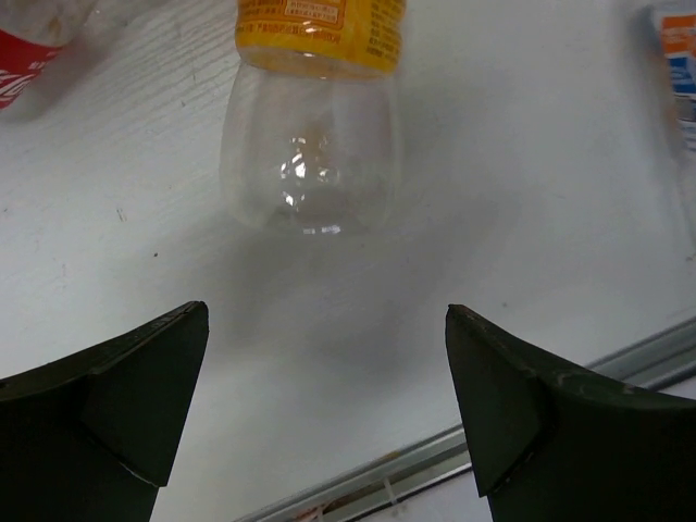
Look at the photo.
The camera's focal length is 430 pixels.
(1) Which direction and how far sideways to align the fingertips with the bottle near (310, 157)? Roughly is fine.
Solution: Left: 8 mm
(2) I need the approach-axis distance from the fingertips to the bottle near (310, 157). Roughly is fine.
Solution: 77 mm
